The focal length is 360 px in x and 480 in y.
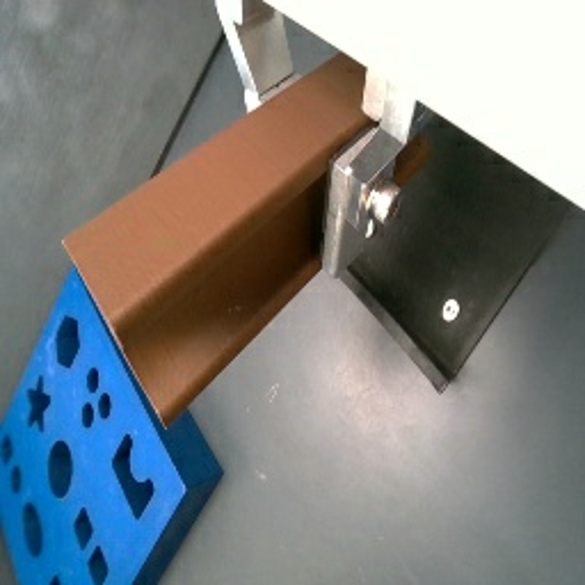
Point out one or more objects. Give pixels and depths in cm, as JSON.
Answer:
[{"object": "board", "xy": [92, 435], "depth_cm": 34.5}]

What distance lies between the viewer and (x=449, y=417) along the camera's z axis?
248mm

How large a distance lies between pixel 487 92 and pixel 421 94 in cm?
1.4

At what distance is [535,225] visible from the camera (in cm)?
21.3

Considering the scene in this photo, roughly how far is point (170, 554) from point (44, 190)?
31.2 cm

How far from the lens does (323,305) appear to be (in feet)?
0.982

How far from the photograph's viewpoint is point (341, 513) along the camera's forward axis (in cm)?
27.7

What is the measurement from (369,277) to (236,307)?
0.558ft

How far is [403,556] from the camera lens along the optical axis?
25.4 centimetres

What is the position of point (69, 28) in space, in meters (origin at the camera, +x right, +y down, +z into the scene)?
(-0.209, -0.193, 0.342)

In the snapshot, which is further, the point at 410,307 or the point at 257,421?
the point at 257,421

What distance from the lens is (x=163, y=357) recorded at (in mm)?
111

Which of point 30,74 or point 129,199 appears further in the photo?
point 30,74

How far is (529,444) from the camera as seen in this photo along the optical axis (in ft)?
0.741

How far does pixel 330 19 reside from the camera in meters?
0.086

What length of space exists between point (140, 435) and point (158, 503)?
47 millimetres

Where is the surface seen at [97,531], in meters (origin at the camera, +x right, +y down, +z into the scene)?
(-0.176, 0.166, 0.331)

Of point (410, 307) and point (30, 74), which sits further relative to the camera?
point (30, 74)
